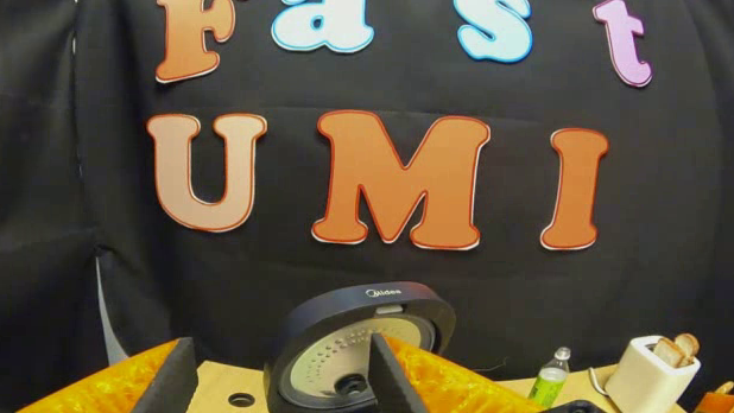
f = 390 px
Who is nearer to the camera, the small green bottle at (551, 380) or point (288, 247)?
The small green bottle at (551, 380).
What depth would a depth sensor at the camera report for point (346, 386)? A rough figure will do.
Depth: 448mm.
Give the depth of point (318, 17) relative to the camera. A rough figure will do.
Approximately 797mm.
